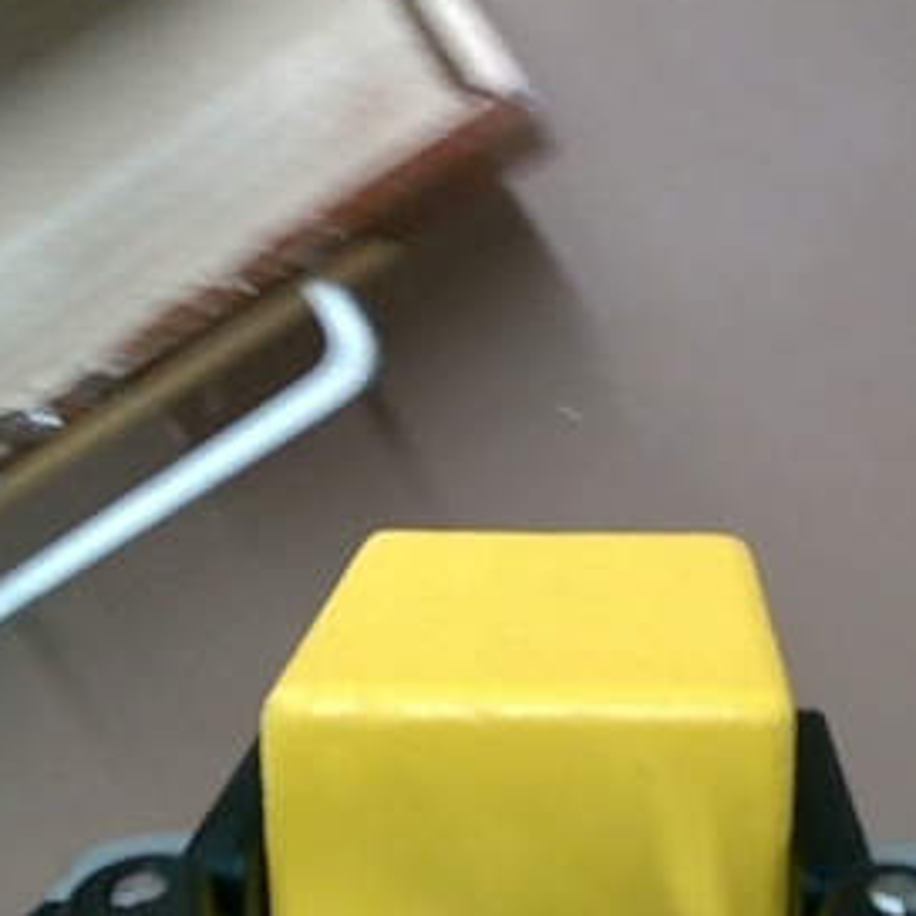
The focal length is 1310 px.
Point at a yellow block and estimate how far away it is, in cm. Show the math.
Pixel: (527, 735)
Endpoints: (267, 820), (789, 820)
Apparent size = 789 - 267 = 522 px
True size ≈ 5.2 cm
Distance from the camera = focal length × true size / apparent size = 1310 × 5.2 / 522 = 13.0 cm
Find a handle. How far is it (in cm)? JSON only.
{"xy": [341, 375], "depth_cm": 39.2}
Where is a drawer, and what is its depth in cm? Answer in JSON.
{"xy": [35, 207], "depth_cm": 42.9}
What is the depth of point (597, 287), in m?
0.55
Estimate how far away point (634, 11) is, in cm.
55.9
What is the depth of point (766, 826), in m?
0.13
